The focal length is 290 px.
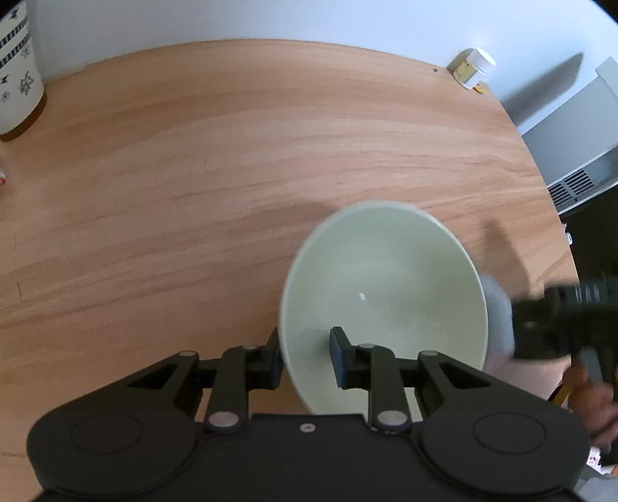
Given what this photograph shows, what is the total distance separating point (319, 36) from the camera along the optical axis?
0.831 feet

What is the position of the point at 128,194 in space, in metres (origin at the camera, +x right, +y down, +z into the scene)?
(-0.117, -0.041, 0.161)

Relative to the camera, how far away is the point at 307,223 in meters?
0.194

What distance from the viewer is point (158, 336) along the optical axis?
14.6 cm

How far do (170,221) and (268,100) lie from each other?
0.427 feet

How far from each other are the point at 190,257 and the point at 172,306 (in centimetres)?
3.1

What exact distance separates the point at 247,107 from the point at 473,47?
355mm

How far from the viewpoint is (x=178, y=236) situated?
0.540ft

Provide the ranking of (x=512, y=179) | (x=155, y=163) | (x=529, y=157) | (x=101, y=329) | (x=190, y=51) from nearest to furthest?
(x=101, y=329)
(x=155, y=163)
(x=190, y=51)
(x=512, y=179)
(x=529, y=157)

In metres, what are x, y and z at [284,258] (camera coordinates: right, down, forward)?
(-0.014, 0.001, 0.183)

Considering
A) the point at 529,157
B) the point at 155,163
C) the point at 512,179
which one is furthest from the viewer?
the point at 529,157

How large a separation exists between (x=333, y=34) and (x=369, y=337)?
0.313 metres

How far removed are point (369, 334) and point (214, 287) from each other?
92 millimetres

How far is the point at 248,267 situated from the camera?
6.84 inches

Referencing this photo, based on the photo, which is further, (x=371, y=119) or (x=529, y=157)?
(x=529, y=157)

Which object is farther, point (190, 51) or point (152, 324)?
point (190, 51)

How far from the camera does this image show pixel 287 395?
0.522ft

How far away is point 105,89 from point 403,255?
0.886 feet

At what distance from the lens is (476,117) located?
31.4cm

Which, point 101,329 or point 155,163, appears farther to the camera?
point 155,163

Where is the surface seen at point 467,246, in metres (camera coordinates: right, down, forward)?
(0.146, -0.009, 0.234)

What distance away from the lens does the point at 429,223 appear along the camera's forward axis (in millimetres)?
139

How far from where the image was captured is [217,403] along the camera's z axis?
0.062 metres
